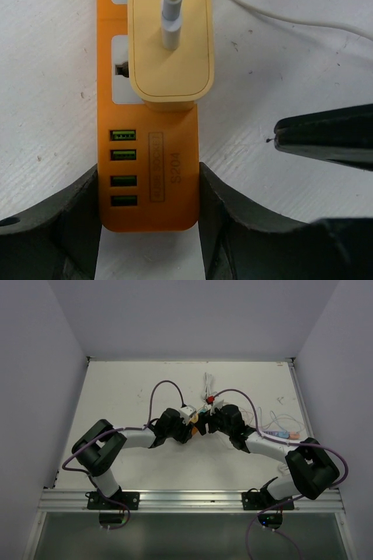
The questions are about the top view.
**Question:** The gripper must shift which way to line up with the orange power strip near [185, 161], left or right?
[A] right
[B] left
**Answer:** A

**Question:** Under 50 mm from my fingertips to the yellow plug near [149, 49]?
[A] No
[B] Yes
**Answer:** A

